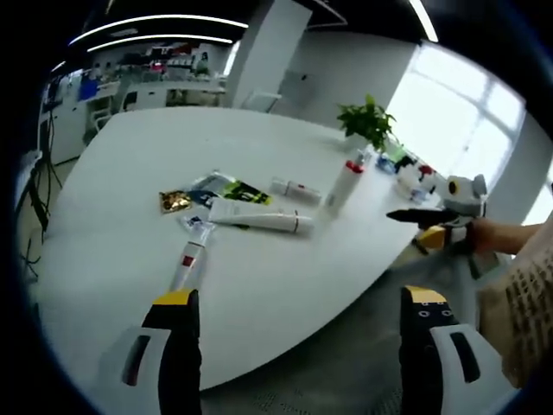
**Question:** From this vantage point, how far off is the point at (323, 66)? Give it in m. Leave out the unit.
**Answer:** 2.302

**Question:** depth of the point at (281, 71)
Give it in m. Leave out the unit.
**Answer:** 2.253

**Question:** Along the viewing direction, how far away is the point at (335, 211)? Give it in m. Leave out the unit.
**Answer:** 0.430

